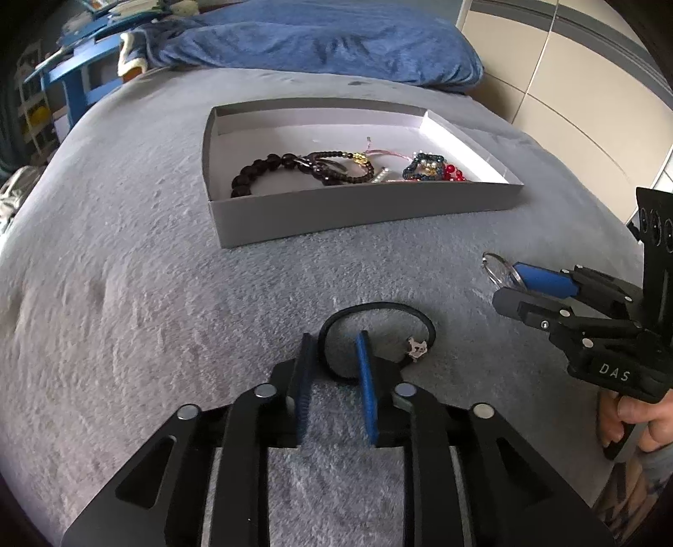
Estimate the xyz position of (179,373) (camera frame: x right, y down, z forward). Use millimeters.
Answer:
(-73, 44, 98)

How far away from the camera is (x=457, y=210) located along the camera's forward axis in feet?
0.658

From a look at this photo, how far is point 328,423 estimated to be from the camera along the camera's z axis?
0.099 meters

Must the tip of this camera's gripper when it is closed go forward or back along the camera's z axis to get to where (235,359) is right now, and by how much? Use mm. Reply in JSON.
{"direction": "back", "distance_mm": 22}

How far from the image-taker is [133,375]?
9.1 cm

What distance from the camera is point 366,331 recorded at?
12.0 cm

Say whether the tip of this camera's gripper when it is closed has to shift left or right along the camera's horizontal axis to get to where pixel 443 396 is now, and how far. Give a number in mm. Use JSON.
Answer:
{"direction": "right", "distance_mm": 53}

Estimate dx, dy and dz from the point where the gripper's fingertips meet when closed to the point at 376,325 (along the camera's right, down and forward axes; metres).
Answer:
(0.020, -0.011, 0.001)

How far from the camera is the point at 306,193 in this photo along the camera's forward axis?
5.20 inches

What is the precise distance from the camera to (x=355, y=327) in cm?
12.9

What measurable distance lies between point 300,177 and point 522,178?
36.6 cm

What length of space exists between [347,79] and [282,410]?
728 mm

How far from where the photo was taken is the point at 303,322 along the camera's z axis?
126mm

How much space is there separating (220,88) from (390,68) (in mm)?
648

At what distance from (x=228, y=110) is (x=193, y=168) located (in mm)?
87

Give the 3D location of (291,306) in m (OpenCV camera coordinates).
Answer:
(-0.023, 0.014, 0.130)

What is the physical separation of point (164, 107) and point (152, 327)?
43.0 cm

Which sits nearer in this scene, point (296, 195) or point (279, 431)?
point (279, 431)

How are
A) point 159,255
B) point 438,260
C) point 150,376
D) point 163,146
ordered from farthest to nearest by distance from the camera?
point 163,146, point 438,260, point 159,255, point 150,376

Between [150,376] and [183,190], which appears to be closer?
[150,376]

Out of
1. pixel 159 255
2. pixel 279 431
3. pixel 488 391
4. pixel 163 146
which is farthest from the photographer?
pixel 163 146

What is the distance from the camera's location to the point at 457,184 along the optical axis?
0.171 metres

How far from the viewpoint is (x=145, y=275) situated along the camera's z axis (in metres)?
0.125

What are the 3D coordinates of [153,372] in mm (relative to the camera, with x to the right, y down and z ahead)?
(-87, 45, 95)

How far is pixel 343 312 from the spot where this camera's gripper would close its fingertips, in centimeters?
1.8

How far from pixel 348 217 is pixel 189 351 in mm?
120
